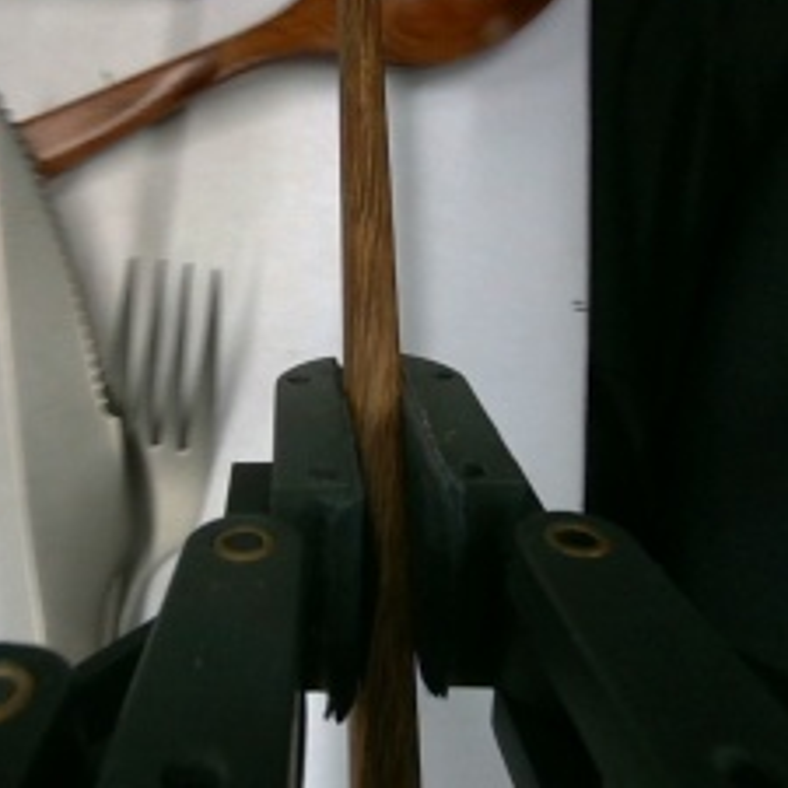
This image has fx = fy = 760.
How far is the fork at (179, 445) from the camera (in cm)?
16.3
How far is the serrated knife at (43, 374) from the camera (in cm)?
14.6
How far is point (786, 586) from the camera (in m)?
0.186
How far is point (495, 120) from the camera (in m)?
0.183
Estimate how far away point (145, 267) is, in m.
0.170
